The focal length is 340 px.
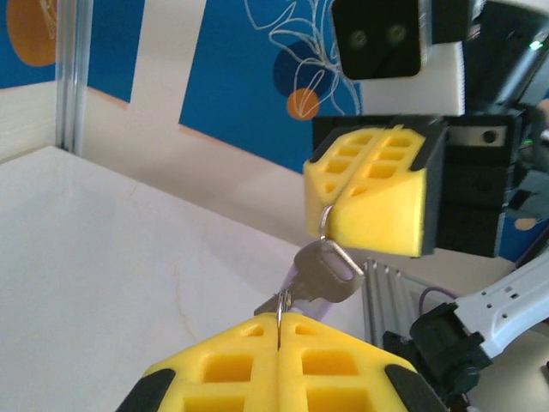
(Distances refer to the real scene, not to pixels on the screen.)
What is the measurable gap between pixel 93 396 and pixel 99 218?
306mm

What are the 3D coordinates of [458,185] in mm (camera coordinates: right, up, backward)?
(90, 10, -165)

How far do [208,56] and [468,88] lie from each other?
0.534 metres

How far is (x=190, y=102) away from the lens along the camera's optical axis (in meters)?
0.681

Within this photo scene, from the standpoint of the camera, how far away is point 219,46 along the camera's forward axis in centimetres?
62.5

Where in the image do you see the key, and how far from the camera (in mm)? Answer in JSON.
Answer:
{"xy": [326, 267], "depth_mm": 120}

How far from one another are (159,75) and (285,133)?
10.86 inches

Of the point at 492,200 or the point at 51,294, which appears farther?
the point at 51,294

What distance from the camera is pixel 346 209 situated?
0.385ft

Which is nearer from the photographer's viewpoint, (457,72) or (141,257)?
(457,72)

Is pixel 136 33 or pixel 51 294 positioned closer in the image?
pixel 51 294

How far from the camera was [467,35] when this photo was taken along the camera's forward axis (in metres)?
0.149

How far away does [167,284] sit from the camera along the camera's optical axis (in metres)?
0.504

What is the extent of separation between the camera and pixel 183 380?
6.0cm

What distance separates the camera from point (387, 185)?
0.120m

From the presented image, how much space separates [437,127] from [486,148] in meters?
0.034

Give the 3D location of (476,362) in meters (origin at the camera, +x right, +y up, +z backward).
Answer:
(0.238, -0.185, -0.394)

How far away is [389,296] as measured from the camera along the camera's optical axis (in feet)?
2.191
